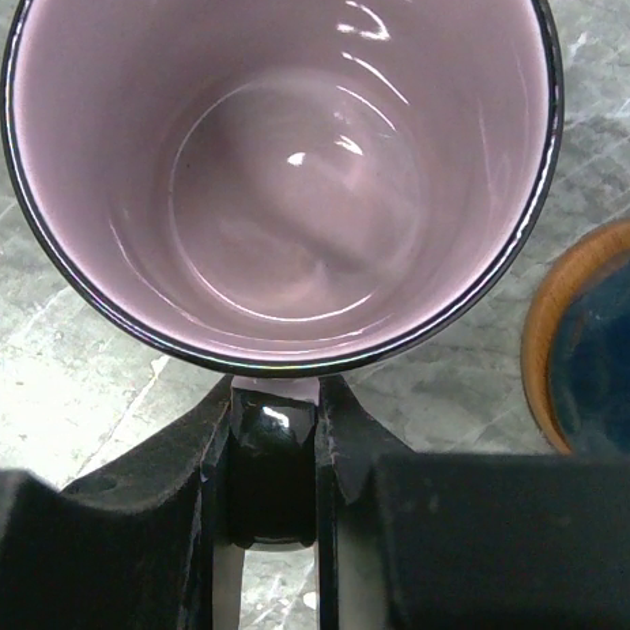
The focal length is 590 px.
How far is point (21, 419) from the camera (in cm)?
18.5
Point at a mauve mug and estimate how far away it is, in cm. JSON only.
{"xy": [279, 132], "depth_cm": 15.9}
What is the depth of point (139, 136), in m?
0.132
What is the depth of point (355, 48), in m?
0.140
